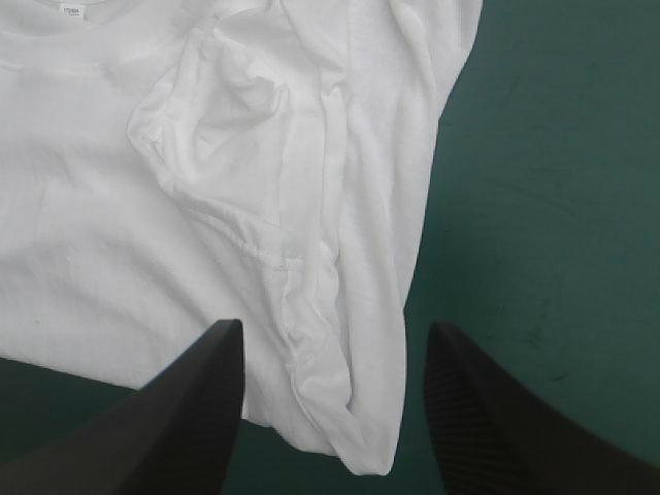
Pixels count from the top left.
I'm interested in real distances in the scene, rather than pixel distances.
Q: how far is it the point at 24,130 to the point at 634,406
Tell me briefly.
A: Roughly 14.0 inches in a straight line.
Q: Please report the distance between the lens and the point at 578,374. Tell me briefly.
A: Depth: 9.8 inches.
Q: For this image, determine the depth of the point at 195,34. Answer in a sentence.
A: Its depth is about 10.9 inches.
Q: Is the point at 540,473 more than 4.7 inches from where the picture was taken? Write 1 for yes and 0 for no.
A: 0
